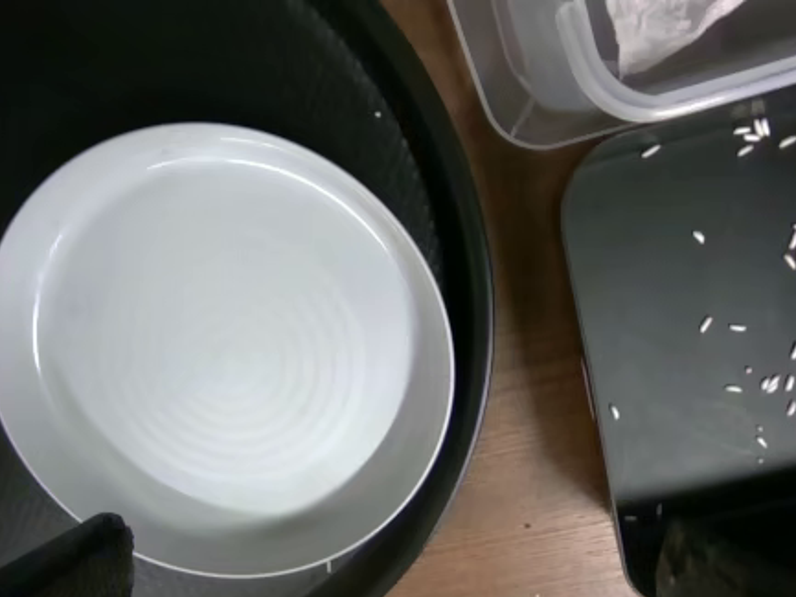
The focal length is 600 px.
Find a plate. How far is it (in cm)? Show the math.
Location: (216, 329)
Endpoints: (11, 226), (425, 472)
Size in the image = sqrt((425 - 11)^2 + (472 - 226)^2) = 482 px
Real size: about 18.5 cm
Depth = focal length * real size / size in the image = 600 * 18.5 / 482 = 23.0 cm
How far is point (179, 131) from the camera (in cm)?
21.5
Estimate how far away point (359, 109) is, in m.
0.227
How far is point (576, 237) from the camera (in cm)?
23.8
